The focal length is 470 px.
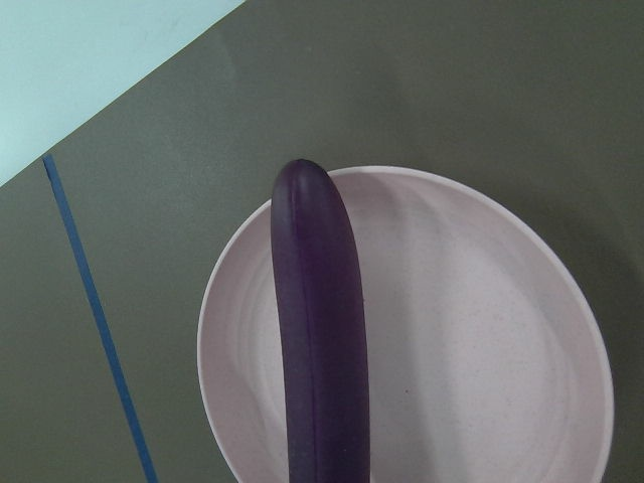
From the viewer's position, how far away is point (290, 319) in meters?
0.209

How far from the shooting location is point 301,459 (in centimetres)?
20.9

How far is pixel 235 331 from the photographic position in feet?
0.883

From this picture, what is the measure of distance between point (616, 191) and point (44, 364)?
1.322 ft

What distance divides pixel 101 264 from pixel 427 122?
24.5 cm

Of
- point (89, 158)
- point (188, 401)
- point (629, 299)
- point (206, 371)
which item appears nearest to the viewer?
point (629, 299)

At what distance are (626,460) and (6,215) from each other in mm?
441

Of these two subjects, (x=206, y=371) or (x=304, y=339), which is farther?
(x=206, y=371)

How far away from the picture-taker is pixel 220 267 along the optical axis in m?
0.254

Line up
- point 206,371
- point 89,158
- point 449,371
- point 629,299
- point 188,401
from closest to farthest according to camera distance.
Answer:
1. point 629,299
2. point 449,371
3. point 206,371
4. point 188,401
5. point 89,158

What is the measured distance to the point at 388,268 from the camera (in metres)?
0.237

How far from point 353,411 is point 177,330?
0.150m

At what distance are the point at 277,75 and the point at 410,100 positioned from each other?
3.11 inches

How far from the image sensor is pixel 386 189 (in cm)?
22.3

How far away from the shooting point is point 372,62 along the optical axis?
0.788ft

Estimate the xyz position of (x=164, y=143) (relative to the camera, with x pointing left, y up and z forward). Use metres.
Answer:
(0.102, 0.065, 0.301)

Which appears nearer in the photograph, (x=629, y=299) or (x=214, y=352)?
(x=629, y=299)

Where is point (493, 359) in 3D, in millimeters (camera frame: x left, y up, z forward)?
(-81, -55, 219)

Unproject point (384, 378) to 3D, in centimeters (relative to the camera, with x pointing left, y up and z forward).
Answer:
(-3.3, -7.0, 24.2)

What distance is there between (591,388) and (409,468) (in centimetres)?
9.9

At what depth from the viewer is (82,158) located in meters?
0.335

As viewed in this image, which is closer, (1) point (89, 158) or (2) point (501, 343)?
(2) point (501, 343)

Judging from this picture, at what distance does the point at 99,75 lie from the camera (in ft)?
1.455
